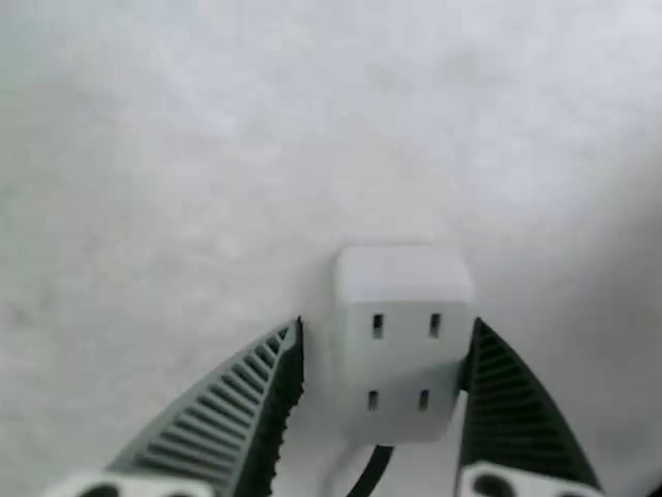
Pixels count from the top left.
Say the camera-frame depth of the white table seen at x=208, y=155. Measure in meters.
0.098 m
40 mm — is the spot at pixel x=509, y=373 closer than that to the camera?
no
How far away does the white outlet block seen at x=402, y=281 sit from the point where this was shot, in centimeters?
9.5 cm
